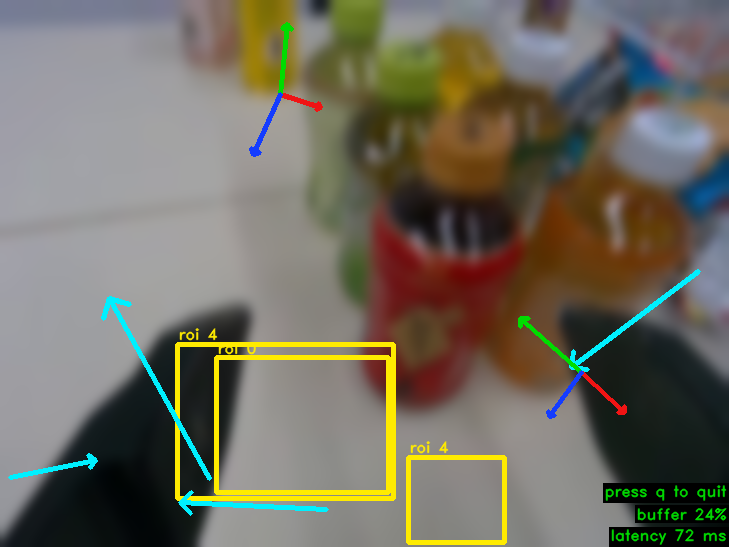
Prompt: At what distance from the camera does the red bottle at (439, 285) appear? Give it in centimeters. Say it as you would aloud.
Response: Eighteen centimetres

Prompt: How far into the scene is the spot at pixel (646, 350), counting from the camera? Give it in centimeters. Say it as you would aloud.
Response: Seven centimetres

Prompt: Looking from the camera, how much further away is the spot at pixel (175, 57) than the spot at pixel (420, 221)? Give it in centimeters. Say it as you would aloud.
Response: Thirty-five centimetres

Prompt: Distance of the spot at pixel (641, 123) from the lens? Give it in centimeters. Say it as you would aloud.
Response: Sixteen centimetres

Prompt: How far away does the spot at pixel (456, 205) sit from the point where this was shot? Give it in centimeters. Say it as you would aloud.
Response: Seventeen centimetres

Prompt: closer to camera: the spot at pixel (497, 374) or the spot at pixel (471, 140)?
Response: The spot at pixel (471, 140)

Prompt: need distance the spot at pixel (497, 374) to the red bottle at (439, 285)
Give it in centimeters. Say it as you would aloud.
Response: Eleven centimetres

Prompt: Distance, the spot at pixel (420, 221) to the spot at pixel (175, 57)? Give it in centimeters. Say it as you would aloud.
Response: Forty-nine centimetres

